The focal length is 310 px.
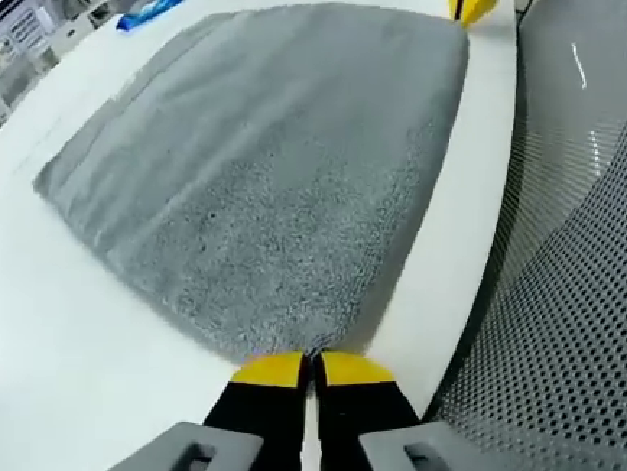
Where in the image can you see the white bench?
(44, 338)

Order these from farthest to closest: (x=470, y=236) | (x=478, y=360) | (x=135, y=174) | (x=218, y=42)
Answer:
(x=218, y=42) → (x=135, y=174) → (x=470, y=236) → (x=478, y=360)

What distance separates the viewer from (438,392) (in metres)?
0.115

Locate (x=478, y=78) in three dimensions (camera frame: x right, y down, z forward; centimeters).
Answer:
(13.1, -12.2, 19.2)

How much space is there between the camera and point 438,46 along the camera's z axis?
0.217 m

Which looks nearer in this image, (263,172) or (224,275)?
(224,275)

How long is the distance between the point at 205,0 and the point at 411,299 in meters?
0.612

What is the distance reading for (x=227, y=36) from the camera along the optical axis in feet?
0.976

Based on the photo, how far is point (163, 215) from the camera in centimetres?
18.2

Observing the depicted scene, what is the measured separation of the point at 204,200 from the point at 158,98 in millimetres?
166

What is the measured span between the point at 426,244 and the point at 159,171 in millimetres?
187

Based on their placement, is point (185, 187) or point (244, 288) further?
point (185, 187)

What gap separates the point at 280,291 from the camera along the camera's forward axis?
14.4 cm

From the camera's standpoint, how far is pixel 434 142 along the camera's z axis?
17.0 centimetres

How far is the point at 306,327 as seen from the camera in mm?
134

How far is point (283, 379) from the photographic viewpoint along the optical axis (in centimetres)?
9.1

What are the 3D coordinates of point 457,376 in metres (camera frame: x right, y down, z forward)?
(0.062, 0.063, 0.114)

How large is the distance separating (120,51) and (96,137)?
300mm
